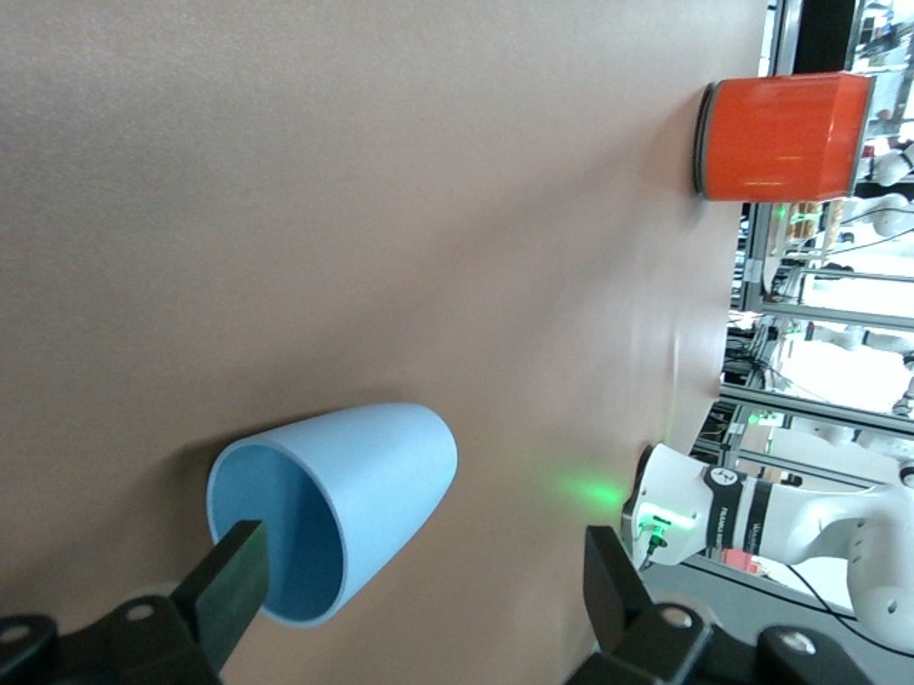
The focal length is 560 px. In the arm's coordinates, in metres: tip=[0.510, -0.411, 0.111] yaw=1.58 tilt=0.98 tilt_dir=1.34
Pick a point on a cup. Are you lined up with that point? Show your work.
Cup: at (344, 484)
Going straight down, the gripper lands at: (215, 463)
Error right in the image ≈ 0.019 m
Error up in the image ≈ -0.001 m
Image right, in the arm's axes = (cos(yaw), sin(yaw)) = (cos(1.58), sin(1.58)) = (-0.009, 1.000)
Image up, in the arm's axes = (-sin(yaw), cos(yaw)) = (-1.000, -0.009)
Move = error right · image right + error up · image up = 0.019 · (-0.009, 1.000) + (-0.001) · (-1.000, -0.009) = (0.001, 0.019) m
Goal = tip + move = (0.510, -0.411) + (0.001, 0.019) = (0.511, -0.392) m
Length of the move = √(0.001² + 0.019²) = 0.019 m
Lined up (within 0.02 m)? 0.019 < 0.02, so yes
